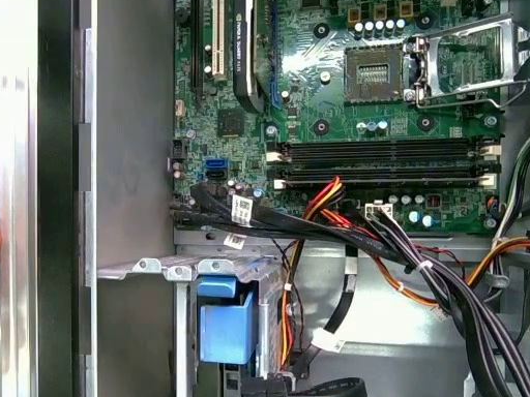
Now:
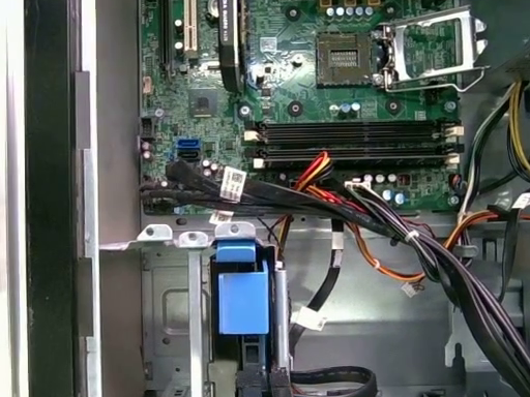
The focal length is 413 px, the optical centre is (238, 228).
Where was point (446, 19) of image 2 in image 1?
[485, 28]
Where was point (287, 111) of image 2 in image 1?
[313, 130]
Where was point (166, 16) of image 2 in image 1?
[197, 41]
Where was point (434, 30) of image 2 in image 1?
[474, 39]
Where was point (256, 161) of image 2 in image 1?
[276, 183]
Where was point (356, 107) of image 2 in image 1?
[383, 125]
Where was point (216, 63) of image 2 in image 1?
hidden
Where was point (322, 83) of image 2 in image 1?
[349, 100]
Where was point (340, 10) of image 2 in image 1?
[369, 25]
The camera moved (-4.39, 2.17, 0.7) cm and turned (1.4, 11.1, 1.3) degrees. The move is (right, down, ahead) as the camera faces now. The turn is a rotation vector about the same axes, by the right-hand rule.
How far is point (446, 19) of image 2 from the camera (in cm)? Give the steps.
Same point in image 1: (485, 28)
Lens distortion: small
Corrected for the turn = (485, 28) rotated by (-1.4, -11.1, -1.3) degrees = (381, 53)
Shift in x = 381 − 446 = -65 px
Pixels from centre = 381 − 238 = 143 px
Depth = (focal length × move right − pixels from centre × move ahead) / shift = (413 × (-4.39) − 143 × 0.7) / (-65) = (-1813.07 − 100.1) / (-65) = -1913.17 / (-65) = 29.4 cm
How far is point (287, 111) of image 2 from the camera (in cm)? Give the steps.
Same point in image 1: (313, 130)
Lens distortion: small
Corrected for the turn = (313, 130) rotated by (-1.4, -11.1, -1.3) degrees = (230, 141)
Shift in x = 230 − 287 = -57 px
Pixels from centre = 230 − 238 = -8 px
Depth = (focal length × move right − pixels from centre × move ahead) / shift = (413 × (-4.39) − (-8) × 0.7) / (-57) = (-1813.07 − (-5.6)) / (-57) = -1807.47 / (-57) = 31.7 cm
